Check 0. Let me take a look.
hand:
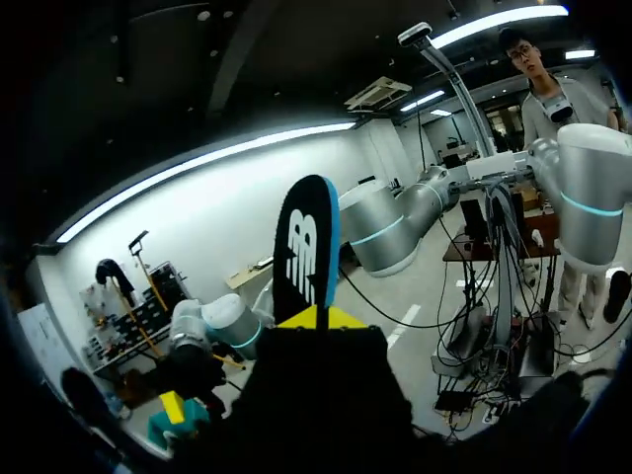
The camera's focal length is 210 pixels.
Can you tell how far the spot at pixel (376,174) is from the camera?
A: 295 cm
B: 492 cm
B
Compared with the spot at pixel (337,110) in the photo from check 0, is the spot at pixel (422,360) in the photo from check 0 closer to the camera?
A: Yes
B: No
A
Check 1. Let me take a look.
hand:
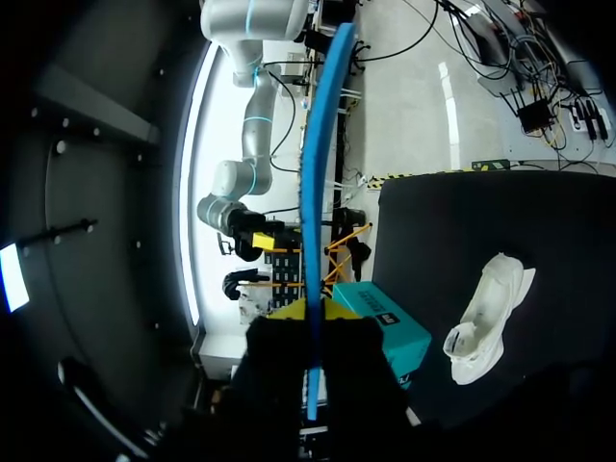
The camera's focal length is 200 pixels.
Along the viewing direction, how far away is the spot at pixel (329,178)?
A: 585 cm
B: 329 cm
B
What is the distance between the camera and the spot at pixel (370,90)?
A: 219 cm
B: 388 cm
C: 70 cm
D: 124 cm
A
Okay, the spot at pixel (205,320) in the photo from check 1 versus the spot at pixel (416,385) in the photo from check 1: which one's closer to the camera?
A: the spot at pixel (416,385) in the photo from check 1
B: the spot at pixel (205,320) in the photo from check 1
A
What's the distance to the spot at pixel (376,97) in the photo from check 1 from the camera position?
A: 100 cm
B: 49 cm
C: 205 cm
C
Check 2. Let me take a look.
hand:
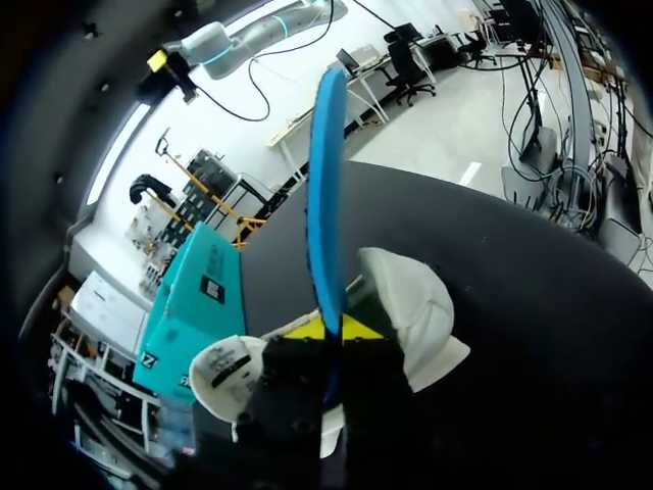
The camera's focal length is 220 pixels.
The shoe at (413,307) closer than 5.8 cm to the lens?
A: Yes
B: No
B
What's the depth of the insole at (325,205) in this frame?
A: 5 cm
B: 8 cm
B
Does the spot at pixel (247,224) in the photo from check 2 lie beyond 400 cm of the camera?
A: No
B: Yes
A
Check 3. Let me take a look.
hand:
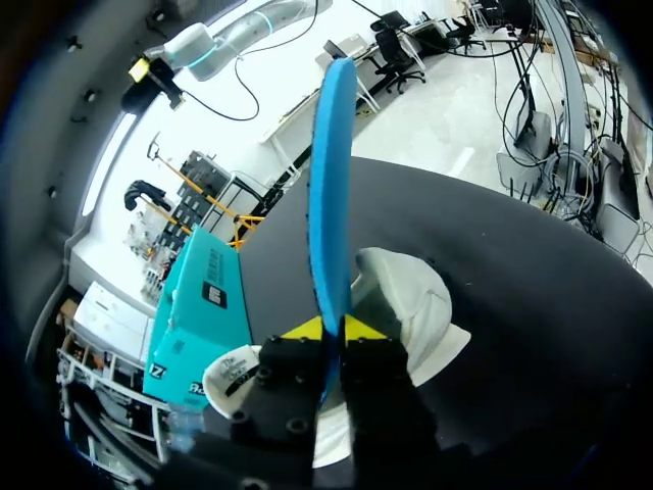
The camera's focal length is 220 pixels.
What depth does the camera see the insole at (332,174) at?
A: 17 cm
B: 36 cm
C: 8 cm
C
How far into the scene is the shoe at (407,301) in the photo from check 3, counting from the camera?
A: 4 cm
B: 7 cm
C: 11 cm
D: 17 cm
C
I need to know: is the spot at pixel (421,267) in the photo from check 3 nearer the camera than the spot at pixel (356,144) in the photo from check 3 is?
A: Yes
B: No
A
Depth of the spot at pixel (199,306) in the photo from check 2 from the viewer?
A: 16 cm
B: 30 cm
B
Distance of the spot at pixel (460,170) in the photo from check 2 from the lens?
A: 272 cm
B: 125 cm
B
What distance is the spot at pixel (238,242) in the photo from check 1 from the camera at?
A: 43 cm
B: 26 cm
A
